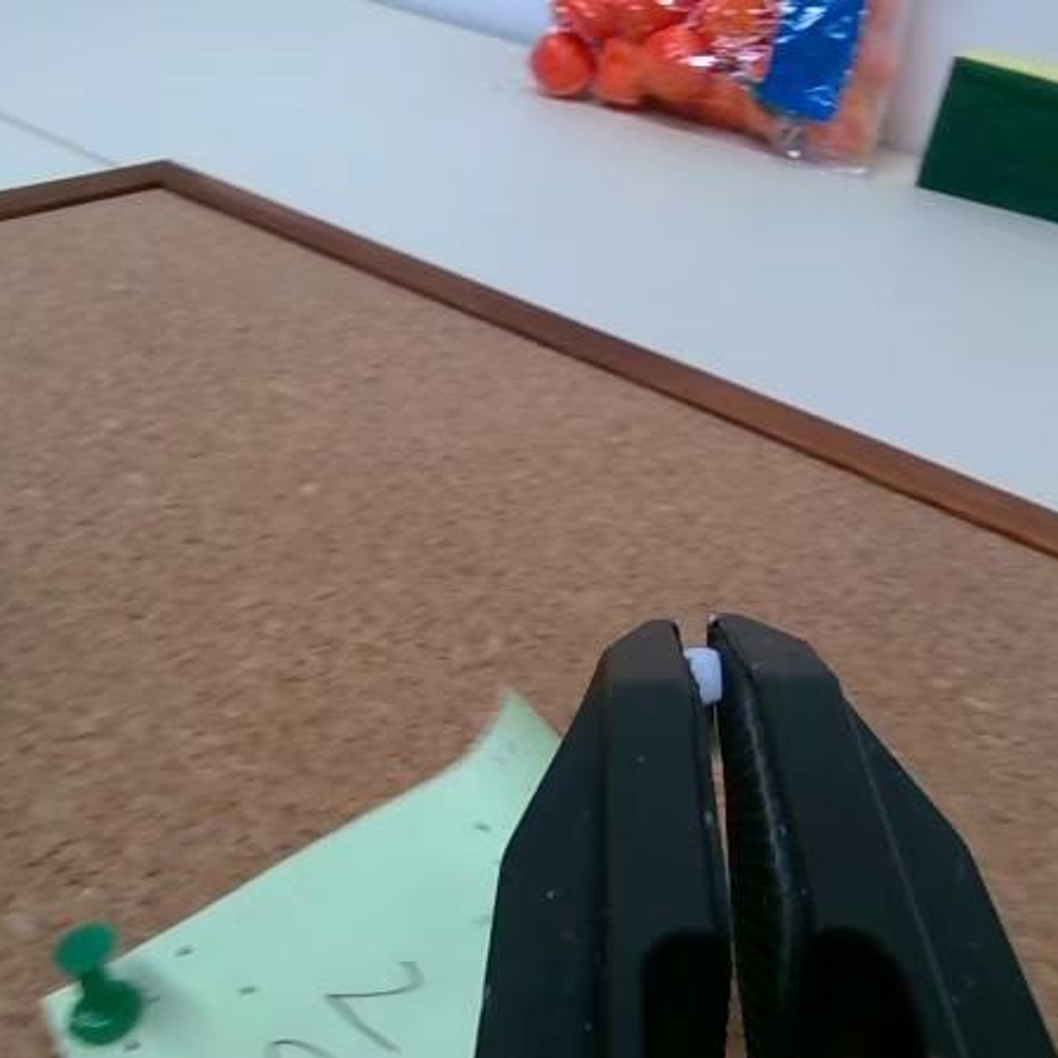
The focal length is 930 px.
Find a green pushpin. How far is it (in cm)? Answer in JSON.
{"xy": [93, 979], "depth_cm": 10.4}
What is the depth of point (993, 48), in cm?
54.7
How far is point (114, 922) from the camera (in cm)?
12.0
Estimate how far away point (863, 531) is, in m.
0.213
